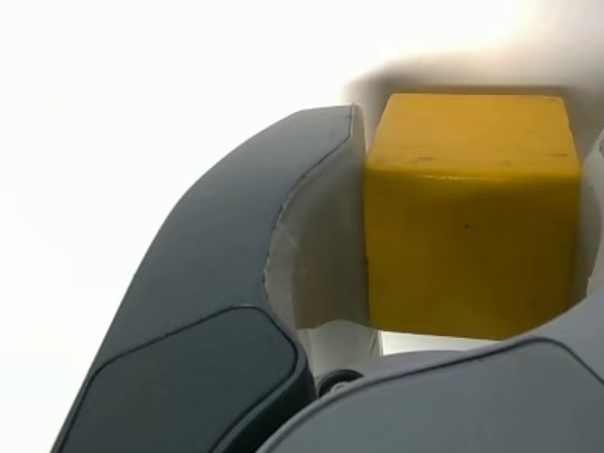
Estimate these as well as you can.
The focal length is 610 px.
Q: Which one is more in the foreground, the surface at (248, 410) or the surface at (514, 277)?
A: surface at (248, 410)
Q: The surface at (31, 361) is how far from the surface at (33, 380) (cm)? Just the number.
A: 1.1
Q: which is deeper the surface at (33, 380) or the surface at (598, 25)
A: surface at (33, 380)
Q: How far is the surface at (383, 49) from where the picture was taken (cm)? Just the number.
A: 15.0
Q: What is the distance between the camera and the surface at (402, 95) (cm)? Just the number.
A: 14.5
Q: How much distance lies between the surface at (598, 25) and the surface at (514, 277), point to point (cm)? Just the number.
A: 6.5
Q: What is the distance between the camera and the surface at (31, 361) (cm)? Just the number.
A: 26.3
